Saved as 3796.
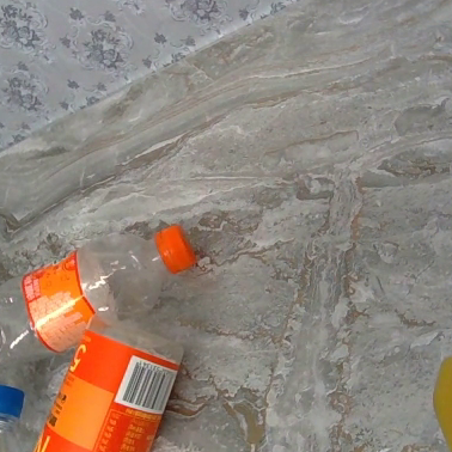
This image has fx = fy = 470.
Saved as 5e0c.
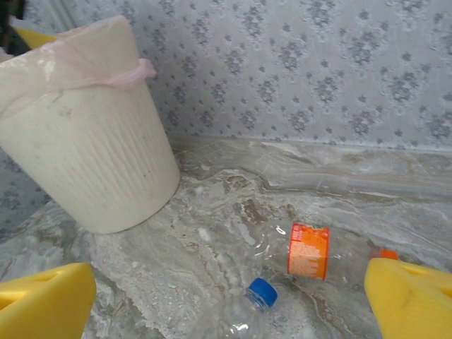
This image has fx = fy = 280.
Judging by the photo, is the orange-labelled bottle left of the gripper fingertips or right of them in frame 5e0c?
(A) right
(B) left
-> A
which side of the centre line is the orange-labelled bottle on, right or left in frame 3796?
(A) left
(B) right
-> A
